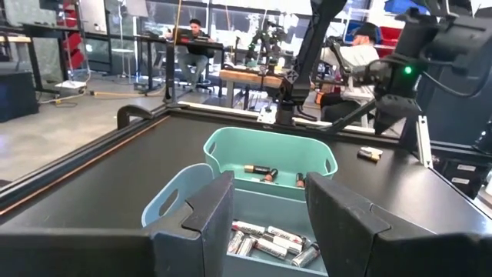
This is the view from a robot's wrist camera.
move to the silver battery @ (238,237) in tool frame - 1in left, 7in down, 6in forward
the teal bin @ (238,147) left/right of gripper - Left
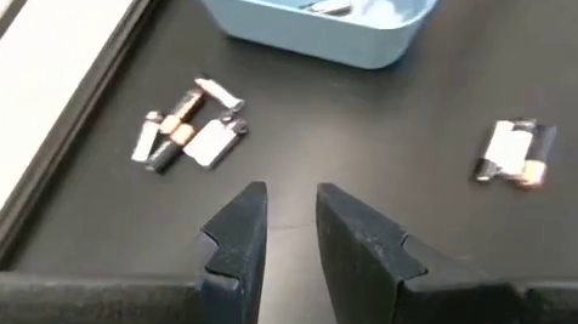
the dark copper-ended battery @ (164,155) left/right of gripper - Left
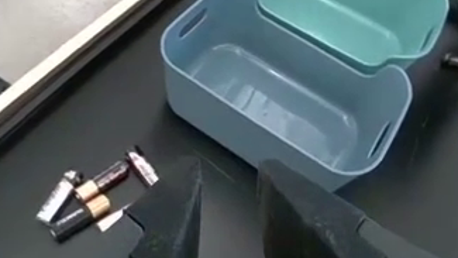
the dark cylindrical battery @ (93,210) left/right of gripper - Left
